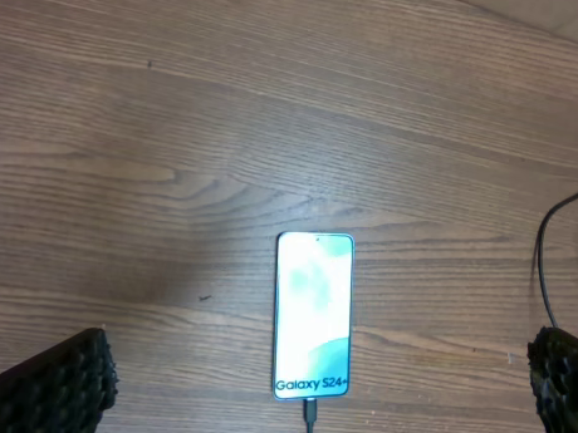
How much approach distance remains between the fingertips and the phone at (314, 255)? 0.262 m
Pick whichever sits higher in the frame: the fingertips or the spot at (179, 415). the fingertips
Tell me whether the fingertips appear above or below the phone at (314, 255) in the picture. below
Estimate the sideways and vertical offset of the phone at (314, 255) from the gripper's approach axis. right: 0.006 m, down: 0.142 m
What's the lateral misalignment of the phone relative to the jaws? right: 0.006 m
